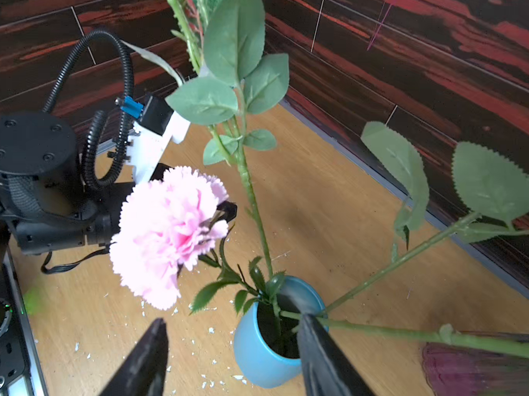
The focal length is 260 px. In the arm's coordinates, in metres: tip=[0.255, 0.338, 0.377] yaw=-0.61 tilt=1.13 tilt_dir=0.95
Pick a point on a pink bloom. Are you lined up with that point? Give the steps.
Pink bloom: pixel (167, 233)
Where the gripper would land, going straight down: (225, 381)
Gap right in the picture ≈ -0.032 m
Gap up in the picture ≈ 0.044 m
Picture right, in the arm's axes = (cos(yaw), sin(yaw)) = (cos(-0.61), sin(-0.61)) = (0.820, -0.573)
Picture up, in the arm's axes = (-sin(yaw), cos(yaw)) = (0.573, 0.820)
Move = gap right × picture right + gap up × picture up = -0.032 × (0.820, -0.573) + 0.044 × (0.573, 0.820) = (-0.001, 0.054) m
Target = tip + move = (0.255, 0.338) + (-0.001, 0.054) = (0.254, 0.392) m
Length of the move = √((-0.001)² + 0.054²) = 0.054 m
Lined up (within 0.02 m)? 0.054 ≥ 0.02, so no
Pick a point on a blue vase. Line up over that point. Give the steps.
Blue vase: pixel (270, 366)
Where the gripper would land, going straight down: (225, 381)
Gap right in the picture ≈ 0.044 m
Gap up in the picture ≈ 0.005 m
Picture right, in the arm's axes = (cos(yaw), sin(yaw)) = (cos(-0.61), sin(-0.61)) = (0.820, -0.573)
Picture up, in the arm's axes = (-sin(yaw), cos(yaw)) = (0.573, 0.820)
Move = gap right × picture right + gap up × picture up = 0.044 × (0.820, -0.573) + 0.005 × (0.573, 0.820) = (0.039, -0.021) m
Target = tip + move = (0.255, 0.338) + (0.039, -0.021) = (0.294, 0.317) m
Length of the move = √(0.039² + (-0.021)²) = 0.044 m
Lined up already (within 0.02 m)? 0.044 ≥ 0.02, so no
